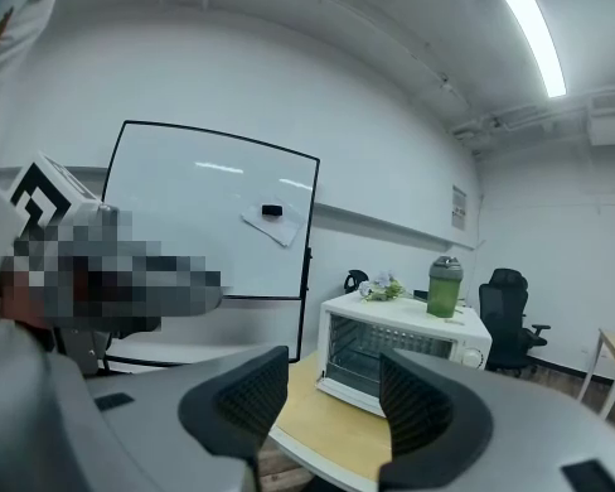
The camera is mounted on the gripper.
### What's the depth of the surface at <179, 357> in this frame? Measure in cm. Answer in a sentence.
The distance between the lens and the surface at <179, 357> is 114.3 cm.

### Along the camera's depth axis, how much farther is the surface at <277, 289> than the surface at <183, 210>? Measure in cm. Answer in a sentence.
With the surface at <183, 210> set to zero depth, the surface at <277, 289> sits at 19.1 cm.

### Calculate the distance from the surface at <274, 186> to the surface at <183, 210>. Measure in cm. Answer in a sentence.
A straight line from the surface at <274, 186> to the surface at <183, 210> would be 51.3 cm long.

